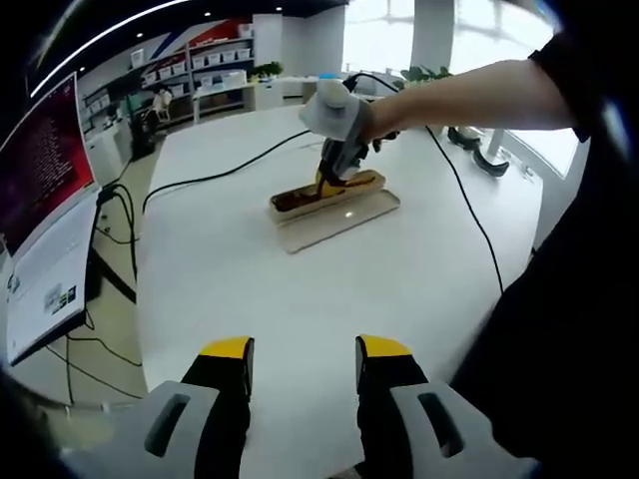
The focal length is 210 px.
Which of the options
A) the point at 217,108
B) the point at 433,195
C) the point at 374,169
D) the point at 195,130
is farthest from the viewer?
the point at 217,108

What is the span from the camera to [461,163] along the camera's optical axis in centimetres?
59.1

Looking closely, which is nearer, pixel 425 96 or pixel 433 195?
pixel 425 96

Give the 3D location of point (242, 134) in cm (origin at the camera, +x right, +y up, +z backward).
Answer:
(-24.0, 37.4, -64.0)

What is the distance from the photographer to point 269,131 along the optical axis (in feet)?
2.138

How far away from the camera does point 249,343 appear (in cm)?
9.1

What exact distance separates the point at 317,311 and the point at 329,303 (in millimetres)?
19

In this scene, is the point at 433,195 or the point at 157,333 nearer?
the point at 157,333

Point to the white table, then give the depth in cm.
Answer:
(280,288), 26.1 cm

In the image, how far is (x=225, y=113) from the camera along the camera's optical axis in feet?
12.153

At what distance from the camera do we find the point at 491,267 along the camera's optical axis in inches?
11.14

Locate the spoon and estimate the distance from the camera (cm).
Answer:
[301,198], 35.3 cm

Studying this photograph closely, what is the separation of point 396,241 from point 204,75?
18.552 feet

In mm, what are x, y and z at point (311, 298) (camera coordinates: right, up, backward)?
(0, -70, -253)

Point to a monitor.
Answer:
(40,170)

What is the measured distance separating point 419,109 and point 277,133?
21.12 inches

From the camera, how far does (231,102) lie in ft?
12.557

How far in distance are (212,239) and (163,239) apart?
0.105 metres

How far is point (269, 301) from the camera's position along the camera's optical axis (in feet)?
0.815

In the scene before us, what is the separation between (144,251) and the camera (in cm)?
28.9
